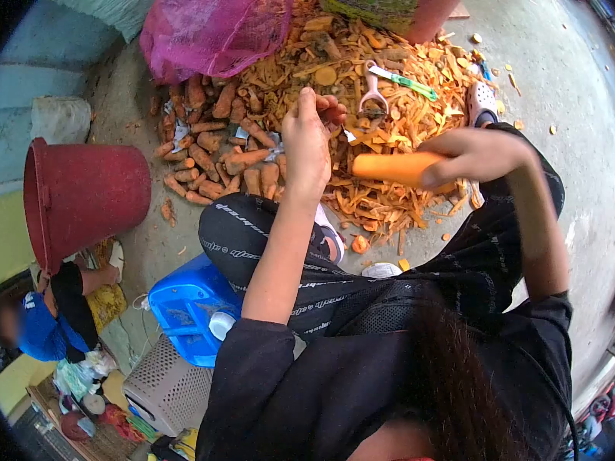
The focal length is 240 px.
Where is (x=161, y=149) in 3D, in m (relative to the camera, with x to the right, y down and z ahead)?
(-0.525, -0.288, 0.690)

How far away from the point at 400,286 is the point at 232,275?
9.74 inches

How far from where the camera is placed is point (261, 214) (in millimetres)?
363

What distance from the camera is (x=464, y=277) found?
11.91 inches

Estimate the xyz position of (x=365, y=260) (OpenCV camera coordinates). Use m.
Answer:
(0.180, 0.094, 0.725)

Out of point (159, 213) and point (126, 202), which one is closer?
point (126, 202)

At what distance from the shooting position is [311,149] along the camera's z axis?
0.236 meters

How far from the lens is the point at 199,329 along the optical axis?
48.5 cm

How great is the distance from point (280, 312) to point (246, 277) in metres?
0.070

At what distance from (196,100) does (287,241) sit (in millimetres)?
607

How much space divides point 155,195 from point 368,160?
2.928 feet

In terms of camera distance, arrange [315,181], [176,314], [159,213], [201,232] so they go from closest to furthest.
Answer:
[315,181]
[201,232]
[176,314]
[159,213]

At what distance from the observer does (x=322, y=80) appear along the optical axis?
0.463 m

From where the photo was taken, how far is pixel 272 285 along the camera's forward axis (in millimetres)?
287

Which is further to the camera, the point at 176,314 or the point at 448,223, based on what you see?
the point at 448,223

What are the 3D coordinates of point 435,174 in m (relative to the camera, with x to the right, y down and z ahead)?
(0.118, -0.052, 0.191)

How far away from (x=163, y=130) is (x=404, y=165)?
0.854 metres

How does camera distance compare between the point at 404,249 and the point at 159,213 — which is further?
the point at 159,213

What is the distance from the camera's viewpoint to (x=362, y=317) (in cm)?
32.4

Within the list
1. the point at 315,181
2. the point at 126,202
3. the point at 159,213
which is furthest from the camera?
the point at 159,213

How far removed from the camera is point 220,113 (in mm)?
600

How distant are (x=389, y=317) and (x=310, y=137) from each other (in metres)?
0.257

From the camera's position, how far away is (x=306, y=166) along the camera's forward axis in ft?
0.791
